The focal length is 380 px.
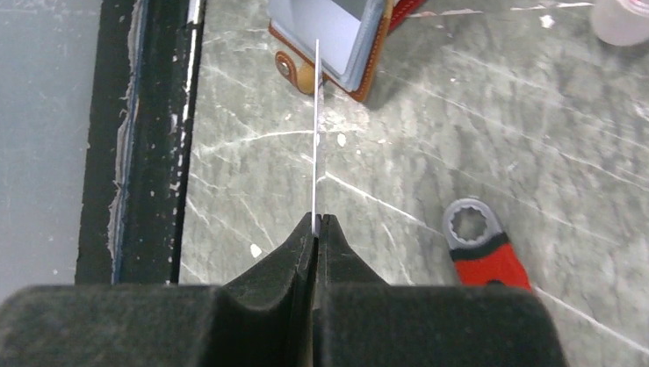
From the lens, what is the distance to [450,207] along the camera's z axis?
0.737 feet

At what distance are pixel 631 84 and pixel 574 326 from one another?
0.14 m

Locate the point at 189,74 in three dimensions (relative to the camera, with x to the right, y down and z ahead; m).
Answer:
(-0.114, -0.092, 0.322)

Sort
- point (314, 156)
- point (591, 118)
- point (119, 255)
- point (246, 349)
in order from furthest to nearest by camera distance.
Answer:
point (119, 255) > point (314, 156) > point (591, 118) > point (246, 349)

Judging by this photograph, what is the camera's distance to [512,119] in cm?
22.1

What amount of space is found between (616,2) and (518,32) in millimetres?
60

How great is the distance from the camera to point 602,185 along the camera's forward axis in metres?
0.20

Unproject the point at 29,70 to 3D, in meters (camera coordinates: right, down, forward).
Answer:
(-0.315, -0.121, 0.408)

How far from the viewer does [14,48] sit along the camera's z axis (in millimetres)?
421

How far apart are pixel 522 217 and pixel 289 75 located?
178 mm

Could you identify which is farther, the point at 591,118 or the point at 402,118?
the point at 402,118

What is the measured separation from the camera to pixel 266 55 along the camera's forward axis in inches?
11.48

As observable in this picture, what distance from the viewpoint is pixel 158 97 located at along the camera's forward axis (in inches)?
13.20

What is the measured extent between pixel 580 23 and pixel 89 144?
1.323 ft

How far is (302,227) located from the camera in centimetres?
12.5

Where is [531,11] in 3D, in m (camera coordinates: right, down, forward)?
(0.122, -0.101, 0.218)

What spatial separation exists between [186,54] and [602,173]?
0.31 meters

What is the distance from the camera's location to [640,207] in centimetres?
19.5

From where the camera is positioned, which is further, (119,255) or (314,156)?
(119,255)

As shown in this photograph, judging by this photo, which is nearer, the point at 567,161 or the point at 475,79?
the point at 567,161

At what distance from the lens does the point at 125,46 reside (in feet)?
1.14

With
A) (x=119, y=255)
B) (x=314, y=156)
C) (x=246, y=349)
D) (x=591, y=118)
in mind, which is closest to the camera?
(x=246, y=349)

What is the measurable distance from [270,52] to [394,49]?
0.321ft
